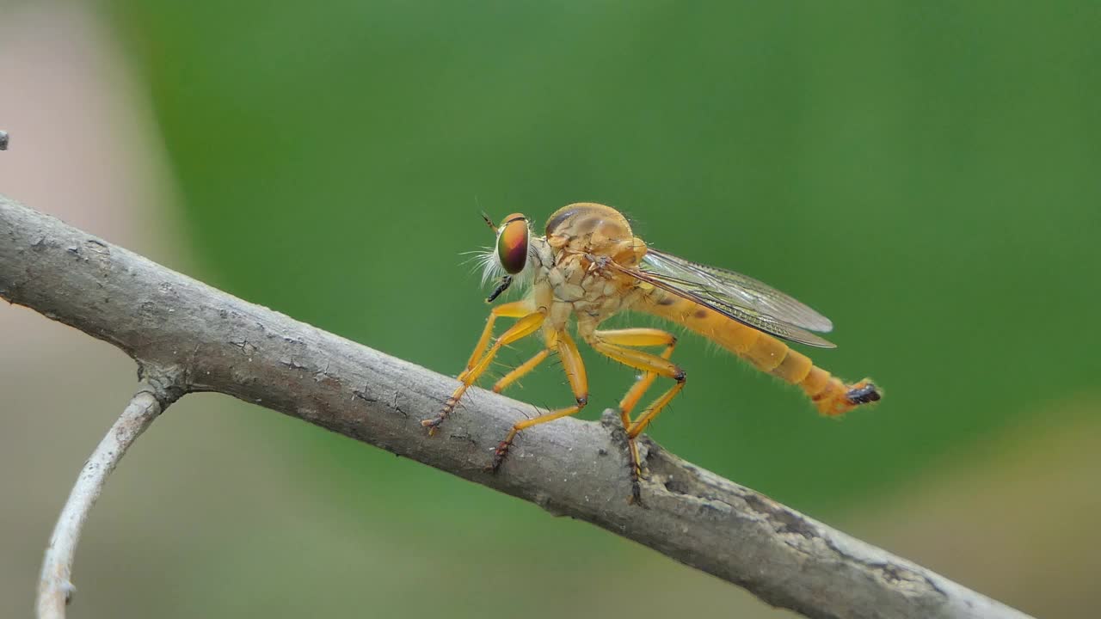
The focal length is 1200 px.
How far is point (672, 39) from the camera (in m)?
0.068
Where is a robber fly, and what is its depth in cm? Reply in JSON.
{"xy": [649, 285], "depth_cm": 5.9}
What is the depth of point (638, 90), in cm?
6.8
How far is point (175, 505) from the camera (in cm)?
7.5
